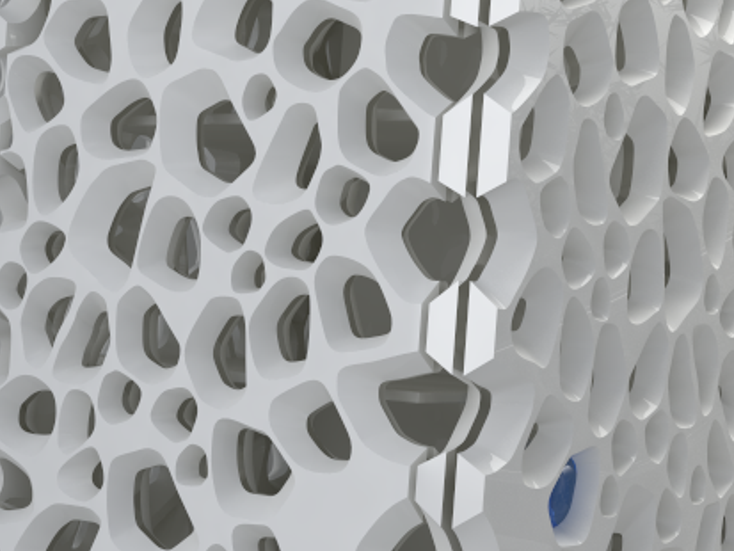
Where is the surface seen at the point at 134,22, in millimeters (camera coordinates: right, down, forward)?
(-433, -473, 2920)

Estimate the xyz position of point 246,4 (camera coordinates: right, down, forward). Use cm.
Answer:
(-22, -50, 292)

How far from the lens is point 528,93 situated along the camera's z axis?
2.53 m

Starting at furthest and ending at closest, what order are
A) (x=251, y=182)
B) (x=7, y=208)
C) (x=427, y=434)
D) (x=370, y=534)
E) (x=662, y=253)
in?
(x=427, y=434) → (x=7, y=208) → (x=662, y=253) → (x=251, y=182) → (x=370, y=534)

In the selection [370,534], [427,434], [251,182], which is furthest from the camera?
[427,434]

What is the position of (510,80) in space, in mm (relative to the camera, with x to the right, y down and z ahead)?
(223, -306, 2542)

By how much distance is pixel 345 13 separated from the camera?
2.67m

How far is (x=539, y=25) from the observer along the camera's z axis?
2561 mm

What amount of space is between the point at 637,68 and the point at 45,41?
1.12 metres

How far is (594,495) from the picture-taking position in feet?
9.19

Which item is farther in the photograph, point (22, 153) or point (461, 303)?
point (22, 153)

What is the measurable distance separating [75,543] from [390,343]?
1.27 metres

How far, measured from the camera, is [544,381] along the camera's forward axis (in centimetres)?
262

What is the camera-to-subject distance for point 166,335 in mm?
3713

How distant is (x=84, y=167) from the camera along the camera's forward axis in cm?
296

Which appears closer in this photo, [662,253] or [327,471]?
[327,471]

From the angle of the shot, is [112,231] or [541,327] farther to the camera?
[112,231]

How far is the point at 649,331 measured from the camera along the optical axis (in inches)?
116

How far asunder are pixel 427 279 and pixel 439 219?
40.9 inches

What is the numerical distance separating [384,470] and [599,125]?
69 centimetres

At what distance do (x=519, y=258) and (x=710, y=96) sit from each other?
97 centimetres

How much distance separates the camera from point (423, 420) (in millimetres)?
3612

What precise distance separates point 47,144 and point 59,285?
0.28m
